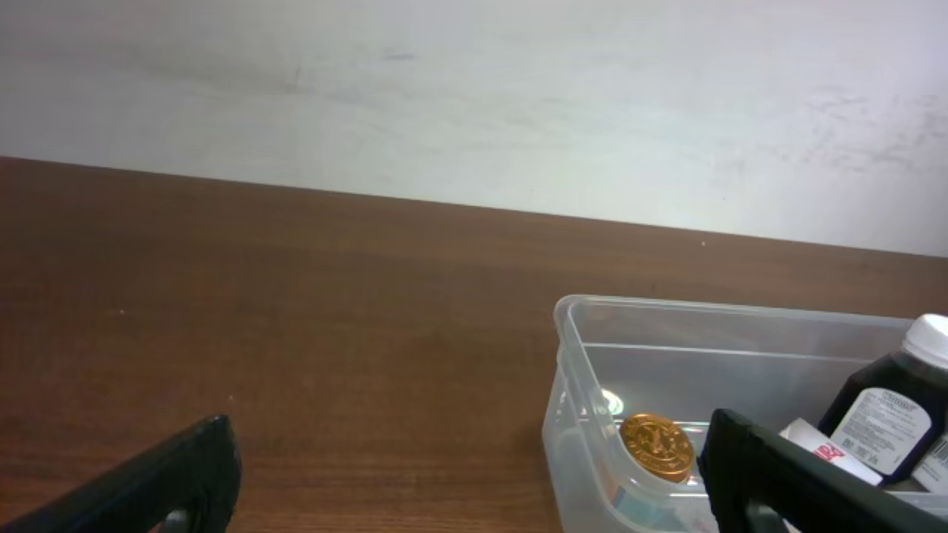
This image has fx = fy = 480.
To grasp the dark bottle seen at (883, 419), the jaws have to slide right.
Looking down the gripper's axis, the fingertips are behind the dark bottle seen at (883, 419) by 157 millimetres.
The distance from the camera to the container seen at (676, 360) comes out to 302 millimetres.
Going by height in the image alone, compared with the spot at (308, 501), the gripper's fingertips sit higher.
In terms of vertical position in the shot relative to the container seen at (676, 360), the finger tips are further down.
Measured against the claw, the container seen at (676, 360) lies right.
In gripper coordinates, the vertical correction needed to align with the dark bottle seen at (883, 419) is 146 millimetres down.
